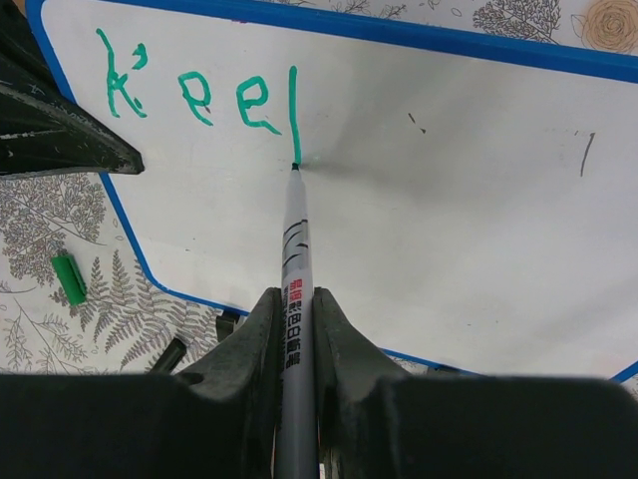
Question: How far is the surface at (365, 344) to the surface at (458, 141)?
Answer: Around 9.5 cm

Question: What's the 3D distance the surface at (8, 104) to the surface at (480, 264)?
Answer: Around 22.6 cm

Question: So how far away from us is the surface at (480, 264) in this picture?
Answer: Around 20.3 cm

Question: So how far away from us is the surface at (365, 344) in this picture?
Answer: Around 9.3 cm

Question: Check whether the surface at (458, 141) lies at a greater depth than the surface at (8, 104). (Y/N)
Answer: N

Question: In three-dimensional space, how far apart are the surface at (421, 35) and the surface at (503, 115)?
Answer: Around 3.9 cm

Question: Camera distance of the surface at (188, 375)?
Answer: Around 7.2 cm

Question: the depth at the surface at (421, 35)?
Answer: Around 13.4 cm

